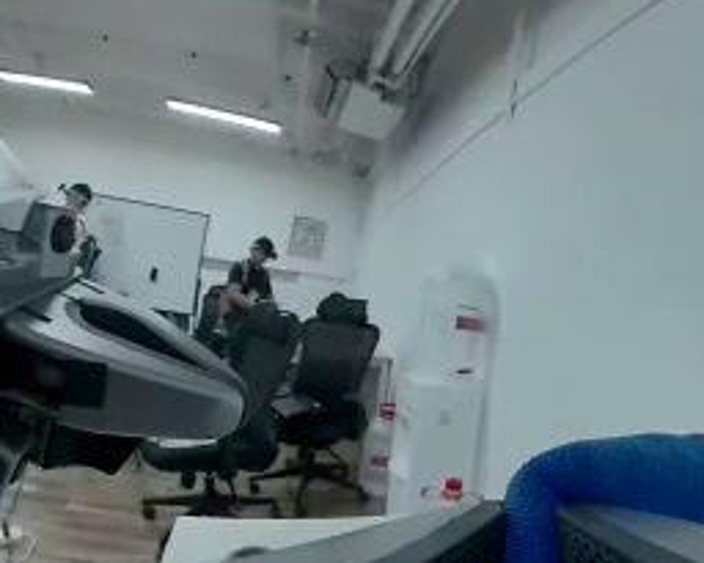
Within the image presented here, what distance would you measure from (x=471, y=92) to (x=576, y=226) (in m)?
1.747

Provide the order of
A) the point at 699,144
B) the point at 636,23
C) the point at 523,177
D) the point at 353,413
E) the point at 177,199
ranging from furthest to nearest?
the point at 177,199
the point at 353,413
the point at 523,177
the point at 636,23
the point at 699,144

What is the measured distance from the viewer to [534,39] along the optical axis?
178.6 cm

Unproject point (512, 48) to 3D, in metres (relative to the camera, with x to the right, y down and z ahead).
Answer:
(0.772, -1.301, 2.009)

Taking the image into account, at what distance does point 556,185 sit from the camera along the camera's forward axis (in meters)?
1.393

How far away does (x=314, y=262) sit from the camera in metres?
6.527

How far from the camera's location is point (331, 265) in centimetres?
658.2

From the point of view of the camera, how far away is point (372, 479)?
8.340ft

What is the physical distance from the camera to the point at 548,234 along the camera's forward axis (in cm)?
140.2

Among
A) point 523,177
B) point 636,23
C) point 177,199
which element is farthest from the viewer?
point 177,199

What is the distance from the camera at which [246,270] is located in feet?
13.011

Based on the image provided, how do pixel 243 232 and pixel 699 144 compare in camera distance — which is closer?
pixel 699 144

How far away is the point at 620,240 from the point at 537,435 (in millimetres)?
736

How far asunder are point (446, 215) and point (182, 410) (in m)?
2.579

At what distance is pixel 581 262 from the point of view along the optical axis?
1.178 m

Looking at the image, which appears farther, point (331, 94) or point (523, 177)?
point (331, 94)

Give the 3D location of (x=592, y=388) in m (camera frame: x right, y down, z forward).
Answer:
(0.665, 0.320, 1.035)

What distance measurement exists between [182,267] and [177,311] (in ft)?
1.347

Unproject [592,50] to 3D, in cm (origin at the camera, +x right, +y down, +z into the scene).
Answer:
(81.7, -90.1, 127.0)

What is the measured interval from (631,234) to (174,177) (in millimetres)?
6179

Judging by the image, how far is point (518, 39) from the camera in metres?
1.940

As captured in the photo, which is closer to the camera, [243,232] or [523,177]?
[523,177]

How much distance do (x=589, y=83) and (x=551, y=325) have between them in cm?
91.6
